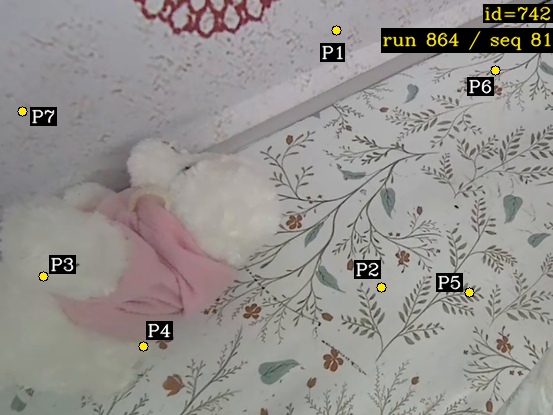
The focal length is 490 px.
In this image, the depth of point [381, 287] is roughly 40.5 cm.
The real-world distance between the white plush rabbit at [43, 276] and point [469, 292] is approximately 29.3 cm.
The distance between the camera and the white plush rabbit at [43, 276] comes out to 29.3 cm.
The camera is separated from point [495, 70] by 51.4 cm.
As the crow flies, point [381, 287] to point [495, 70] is 27.5 cm.
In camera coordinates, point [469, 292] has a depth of 38.5 cm.
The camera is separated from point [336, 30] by 54.0 cm.
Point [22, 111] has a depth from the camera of 46.6 cm.
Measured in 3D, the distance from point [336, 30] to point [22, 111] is 28.7 cm.
